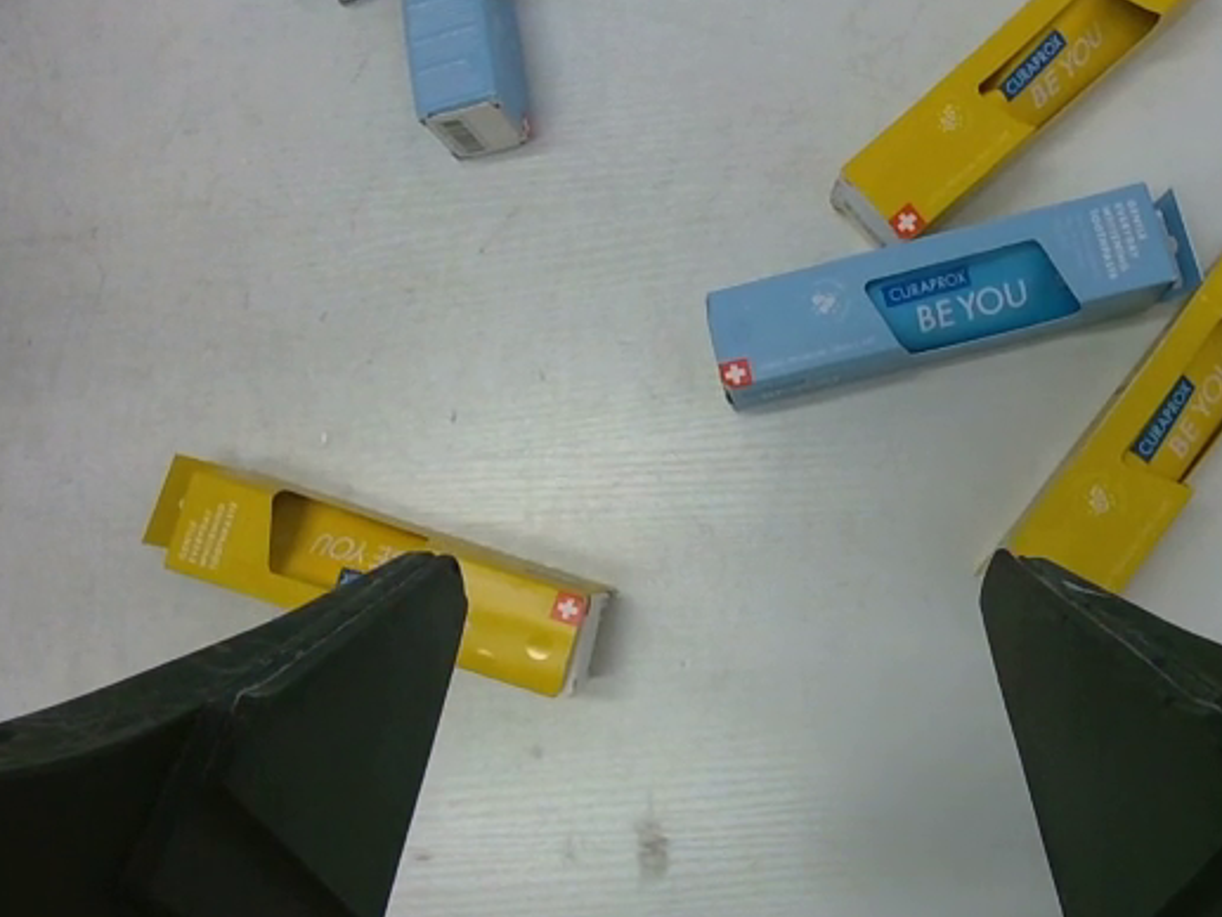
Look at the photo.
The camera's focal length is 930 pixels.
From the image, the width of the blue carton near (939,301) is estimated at 4.2 centimetres.
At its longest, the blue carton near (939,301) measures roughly 17.0 centimetres.
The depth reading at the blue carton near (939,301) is 32.6 centimetres.
